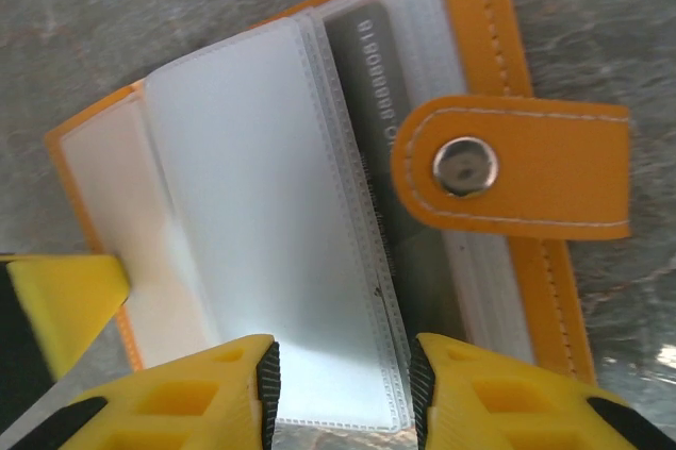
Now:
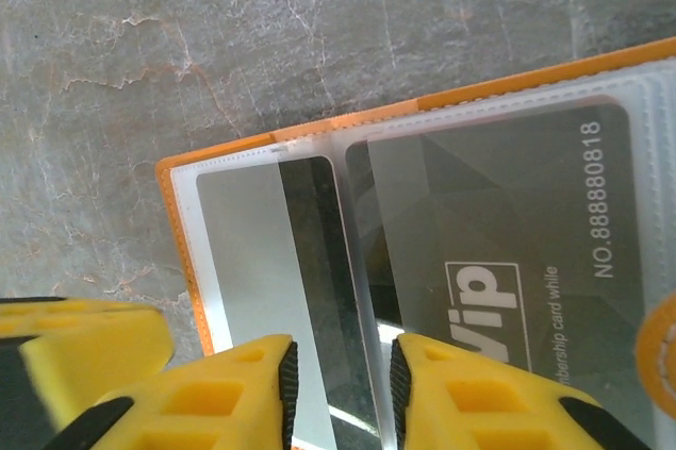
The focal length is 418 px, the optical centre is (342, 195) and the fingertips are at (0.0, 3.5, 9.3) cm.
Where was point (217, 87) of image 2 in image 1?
[83, 47]
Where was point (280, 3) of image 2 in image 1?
out of view
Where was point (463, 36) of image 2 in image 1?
out of view
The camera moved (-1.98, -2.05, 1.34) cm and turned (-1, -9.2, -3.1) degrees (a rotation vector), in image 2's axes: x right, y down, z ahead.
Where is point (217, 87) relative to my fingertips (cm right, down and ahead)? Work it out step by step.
In image 1: (83, 47)
Lens distortion: small
Without the rotation = (83, 47) rotated by (1, 9.2, 3.1) degrees = (175, 40)
Shift in y = 40 - 87 = -47 px
Pixels from centre = 40 - 195 = -155 px
Depth = (focal length · move down - pixels from centre · move ahead) / shift = (418 · (-2.05) - (-155) · 1.34) / (-47) = (-856.9 - (-207.7)) / (-47) = -649.2 / (-47) = 13.8 cm
Right of the camera = (x - centre x) · depth / focal length = (217 - 342) · 13.8 / 418 = -4.1 cm
Down from the camera = (y - centre y) · depth / focal length = (87 - 195) · 13.8 / 418 = -3.6 cm
Offset = (right, down, depth) - fingertips = (-4.1, -3.6, 13.8) - (0.0, 3.5, 9.3) = (-4.1, -7.1, 4.5) cm
Between the fingers? no
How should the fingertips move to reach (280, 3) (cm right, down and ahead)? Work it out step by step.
In image 1: out of view, so can't triangulate
Depth by eye ≈ 11.1 cm
Right of the camera = (x - centre x) · depth / focal length = (280 - 342) · 11.1 / 418 = -1.6 cm
Down from the camera = (y - centre y) · depth / focal length = (3 - 195) · 11.1 / 418 = -5.1 cm
Offset = (right, down, depth) - fingertips = (-1.6, -5.1, 11.1) - (0.0, 3.5, 9.3) = (-1.6, -8.6, 1.8) cm
Between the fingers? no
